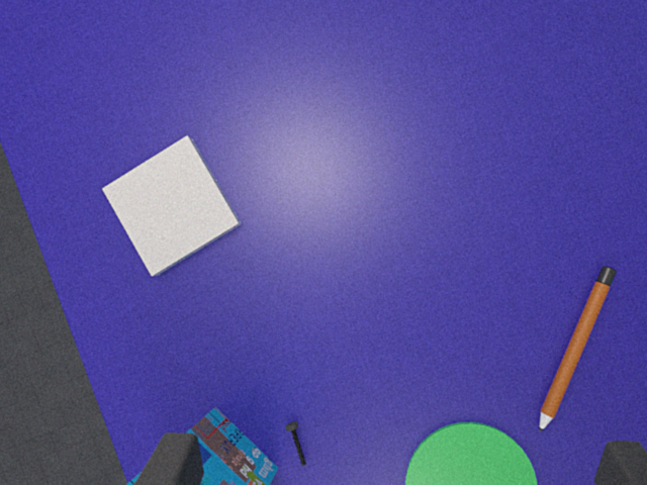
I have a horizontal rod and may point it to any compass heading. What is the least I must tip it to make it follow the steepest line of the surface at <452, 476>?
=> 0°
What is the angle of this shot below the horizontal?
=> 82°
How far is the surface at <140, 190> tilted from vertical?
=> 90°
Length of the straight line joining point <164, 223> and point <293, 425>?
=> 0.18m
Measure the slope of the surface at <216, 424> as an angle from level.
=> 90°
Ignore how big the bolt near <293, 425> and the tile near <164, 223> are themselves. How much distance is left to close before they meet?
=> 0.15m
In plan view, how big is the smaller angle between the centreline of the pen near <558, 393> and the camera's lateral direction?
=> 67°
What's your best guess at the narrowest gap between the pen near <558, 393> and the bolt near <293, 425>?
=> 0.18m
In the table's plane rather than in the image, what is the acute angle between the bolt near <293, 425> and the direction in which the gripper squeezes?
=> 71°
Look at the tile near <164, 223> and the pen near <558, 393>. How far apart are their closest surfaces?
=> 0.26m
